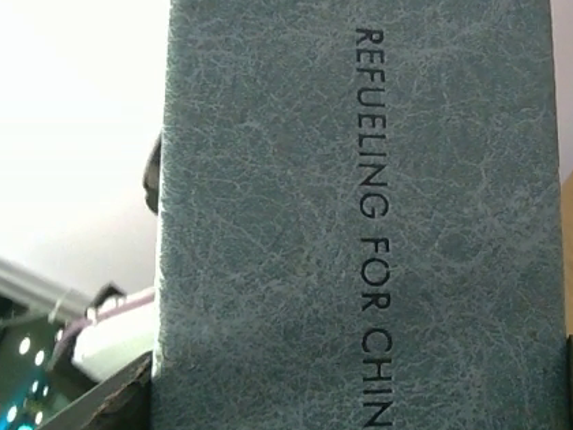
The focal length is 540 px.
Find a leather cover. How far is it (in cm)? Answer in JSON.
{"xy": [359, 348], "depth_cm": 8.2}
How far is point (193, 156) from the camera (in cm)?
8.2
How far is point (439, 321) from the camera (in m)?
0.085
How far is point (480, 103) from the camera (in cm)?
9.3
